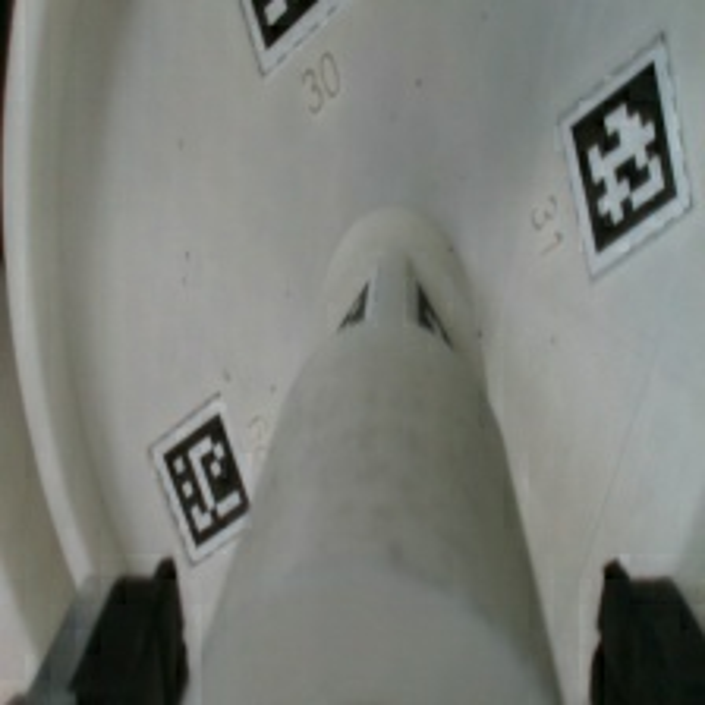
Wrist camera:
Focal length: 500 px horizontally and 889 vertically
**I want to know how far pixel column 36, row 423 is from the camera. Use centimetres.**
14.0

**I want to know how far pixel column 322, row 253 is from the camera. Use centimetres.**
13.6

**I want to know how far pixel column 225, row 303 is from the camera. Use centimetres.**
14.2

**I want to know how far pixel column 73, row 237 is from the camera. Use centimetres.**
14.1

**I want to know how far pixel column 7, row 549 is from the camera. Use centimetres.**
13.9

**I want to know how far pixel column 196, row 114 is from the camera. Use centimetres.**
13.2

